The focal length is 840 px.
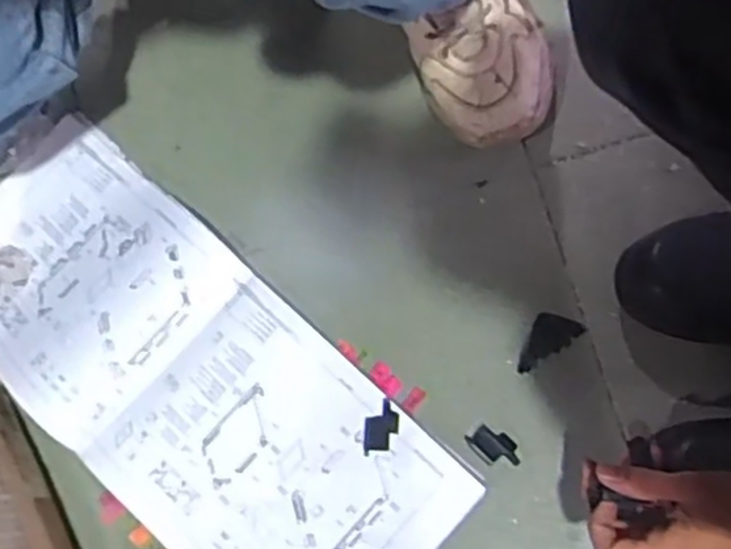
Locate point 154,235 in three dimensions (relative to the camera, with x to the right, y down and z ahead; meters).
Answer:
(-0.184, -0.034, 0.741)

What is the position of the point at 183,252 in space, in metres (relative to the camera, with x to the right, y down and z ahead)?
(-0.156, -0.019, 0.727)

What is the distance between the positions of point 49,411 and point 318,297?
0.240 m

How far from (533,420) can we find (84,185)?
1.517 feet

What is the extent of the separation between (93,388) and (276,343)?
0.505 feet

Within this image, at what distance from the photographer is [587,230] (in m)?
0.707

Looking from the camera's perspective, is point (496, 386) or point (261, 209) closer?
point (496, 386)

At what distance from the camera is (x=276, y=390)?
699 millimetres

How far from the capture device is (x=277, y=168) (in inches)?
30.49

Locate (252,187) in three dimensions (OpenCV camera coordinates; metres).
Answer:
(-0.104, -0.080, 0.777)

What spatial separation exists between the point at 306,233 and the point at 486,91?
7.86 inches

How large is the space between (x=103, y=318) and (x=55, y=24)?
240 mm

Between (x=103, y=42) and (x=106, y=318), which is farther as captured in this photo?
(x=103, y=42)

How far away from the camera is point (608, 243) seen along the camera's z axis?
701 millimetres

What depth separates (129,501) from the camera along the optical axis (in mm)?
696

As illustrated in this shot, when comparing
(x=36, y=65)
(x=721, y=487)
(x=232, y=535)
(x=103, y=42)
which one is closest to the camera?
(x=721, y=487)

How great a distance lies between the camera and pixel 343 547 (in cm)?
65.5

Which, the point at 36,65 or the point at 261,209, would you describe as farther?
the point at 261,209

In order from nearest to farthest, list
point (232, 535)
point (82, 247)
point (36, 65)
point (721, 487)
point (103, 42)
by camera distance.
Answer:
1. point (721, 487)
2. point (36, 65)
3. point (232, 535)
4. point (82, 247)
5. point (103, 42)

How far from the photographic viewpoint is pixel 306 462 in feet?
2.235

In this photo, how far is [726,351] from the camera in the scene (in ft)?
2.130

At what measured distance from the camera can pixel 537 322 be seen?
0.687 metres

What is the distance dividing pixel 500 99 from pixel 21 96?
0.371m
